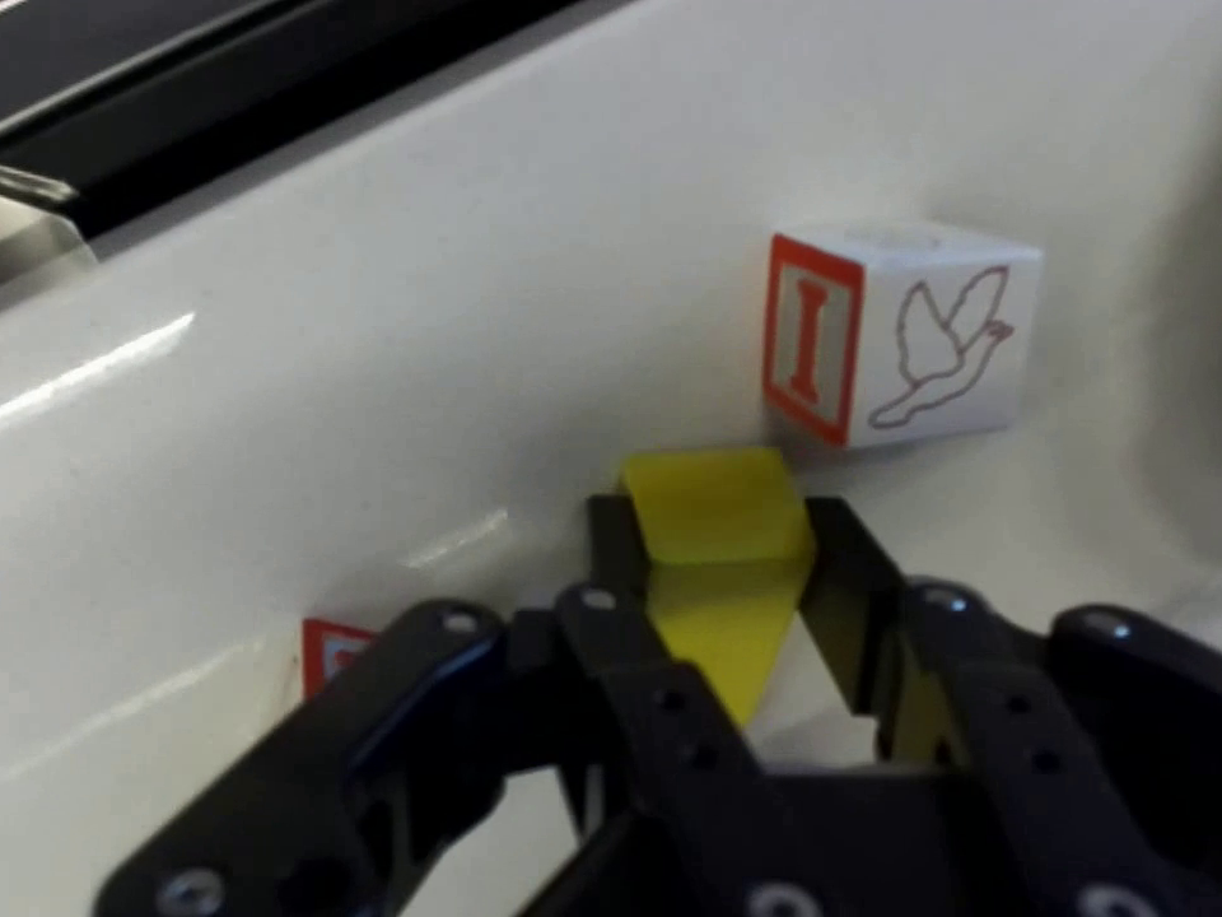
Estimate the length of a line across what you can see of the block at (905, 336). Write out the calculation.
Physical size: about 4.1 cm
Opposite edges: (766, 327), (1029, 344)
Size in pixels = sqrt((1029 - 766)^2 + (344 - 327)^2) = 264 px
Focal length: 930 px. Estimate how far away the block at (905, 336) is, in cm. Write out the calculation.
Distance = focal length * physical size / size in pixels = 930 * 4.1 / 264 = 14.4 cm
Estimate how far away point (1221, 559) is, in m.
0.219
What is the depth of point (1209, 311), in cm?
19.0
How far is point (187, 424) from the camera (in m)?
0.149
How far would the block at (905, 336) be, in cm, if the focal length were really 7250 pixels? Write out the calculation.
Distance = focal length * physical size / size in pixels = 7250 * 4.1 / 264 = 112.6 cm
